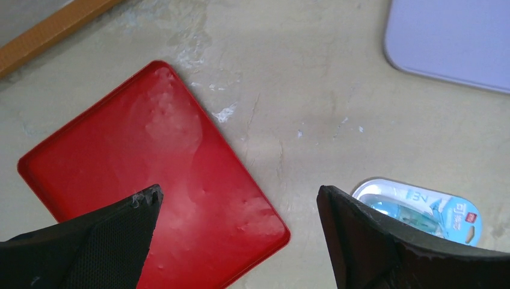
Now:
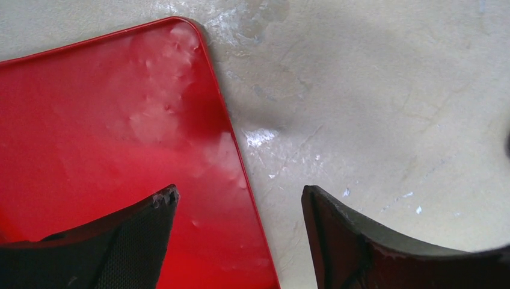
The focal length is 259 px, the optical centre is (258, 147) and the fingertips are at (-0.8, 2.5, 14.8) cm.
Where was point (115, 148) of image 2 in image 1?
[141, 150]
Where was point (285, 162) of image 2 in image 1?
[248, 125]
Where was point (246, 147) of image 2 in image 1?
[219, 124]
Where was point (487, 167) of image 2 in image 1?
[388, 81]
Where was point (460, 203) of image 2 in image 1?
[388, 113]
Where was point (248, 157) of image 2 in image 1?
[223, 130]
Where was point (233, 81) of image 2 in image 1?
[197, 87]
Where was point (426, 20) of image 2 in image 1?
[287, 14]
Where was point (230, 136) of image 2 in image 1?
[207, 122]
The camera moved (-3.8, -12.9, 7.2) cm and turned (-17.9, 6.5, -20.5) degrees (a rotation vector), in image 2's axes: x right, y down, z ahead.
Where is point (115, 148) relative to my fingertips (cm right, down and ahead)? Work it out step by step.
In image 1: (141, 150)
Lens distortion: small
With the camera's turn undone = (141, 150) rotated by (17.9, -6.5, 20.5) degrees = (116, 12)
Shift in y = 12 - 148 = -136 px
Pixels from centre = 12 - 147 = -135 px
Depth = (focal length × move down - pixels from centre × move ahead) / shift = (259 × (-12.9) - (-135) × 7.2) / (-136) = (-3341.1 - (-972)) / (-136) = -2369.1 / (-136) = 17.4 cm
Right of the camera = (x - centre x) × depth / focal length = (115 - 258) × 17.4 / 259 = -9.6 cm
Down from the camera = (y - centre y) × depth / focal length = (148 - 147) × 17.4 / 259 = 0.1 cm
From the fingertips = (right, down, depth) - fingertips = (-9.6, 0.1, 17.4) - (-0.8, 2.5, 14.8) = (-8.8, -2.4, 2.6) cm
Would closing now pinch that exact spot? no
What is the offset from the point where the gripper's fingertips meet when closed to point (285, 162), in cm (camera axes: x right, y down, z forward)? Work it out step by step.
In image 1: (248, 125)
Lens distortion: small
With the camera's turn undone = (248, 125) rotated by (17.9, -6.5, 20.5) degrees = (241, 32)
Shift in y = 32 - 162 = -130 px
Pixels from centre = 32 - 147 = -115 px
Depth = (focal length × move down - pixels from centre × move ahead) / shift = (259 × (-12.9) - (-115) × 7.2) / (-130) = (-3341.1 - (-828)) / (-130) = -2513.1 / (-130) = 19.3 cm
Right of the camera = (x - centre x) × depth / focal length = (285 - 258) × 19.3 / 259 = 2.0 cm
Down from the camera = (y - centre y) × depth / focal length = (162 - 147) × 19.3 / 259 = 1.1 cm
From the fingertips = (right, down, depth) - fingertips = (2.0, 1.1, 19.3) - (-0.8, 2.5, 14.8) = (2.8, -1.4, 4.5) cm
Would closing now pinch that exact spot? no
